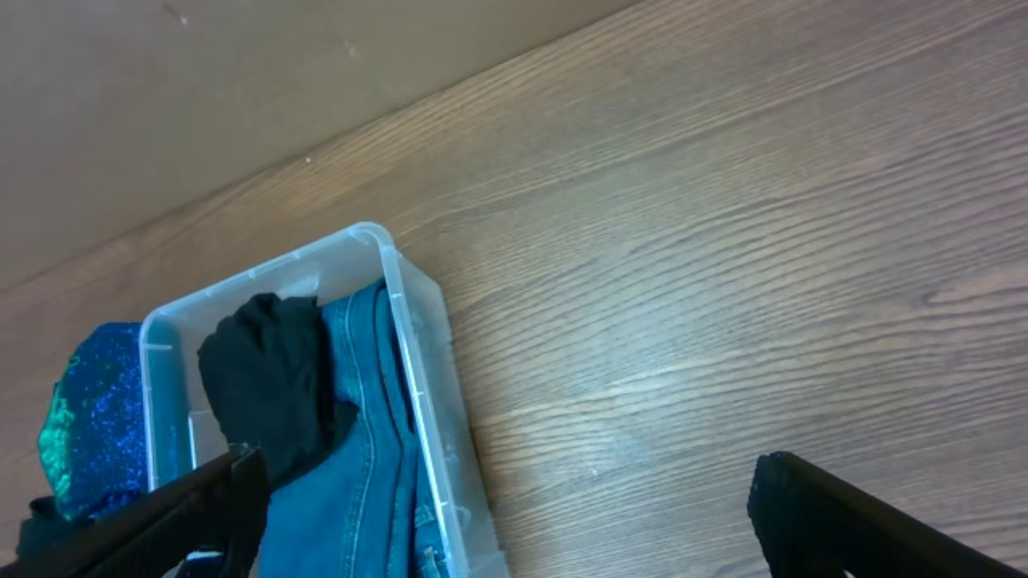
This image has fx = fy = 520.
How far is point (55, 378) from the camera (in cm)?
71.5
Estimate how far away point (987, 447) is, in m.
0.39
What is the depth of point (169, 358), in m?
0.51
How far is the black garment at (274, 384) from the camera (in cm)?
47.3
